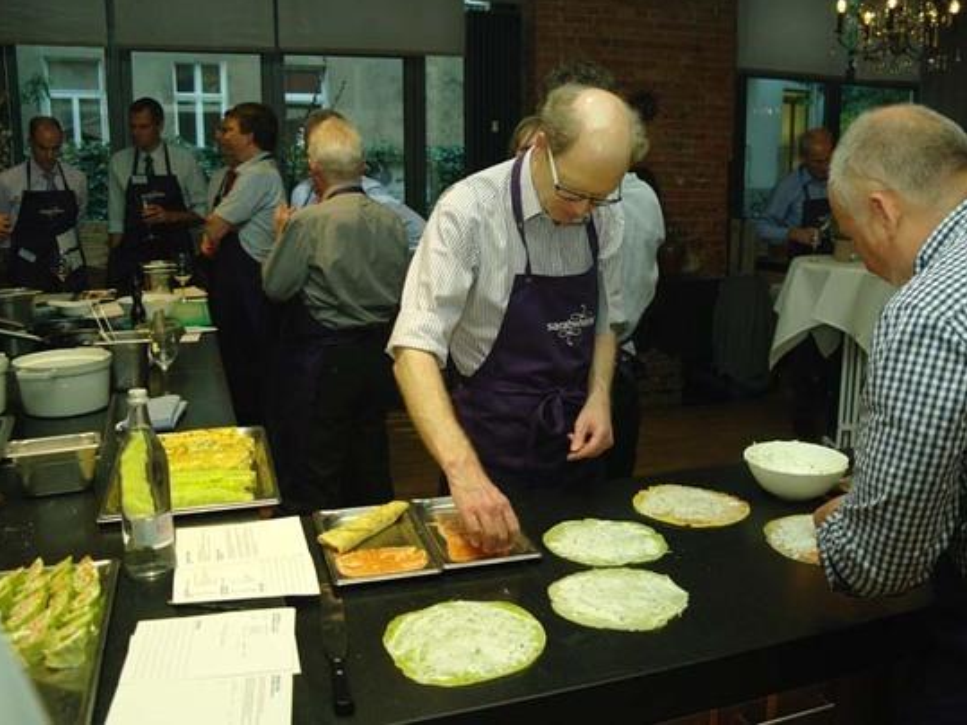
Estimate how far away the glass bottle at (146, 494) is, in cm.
132.1
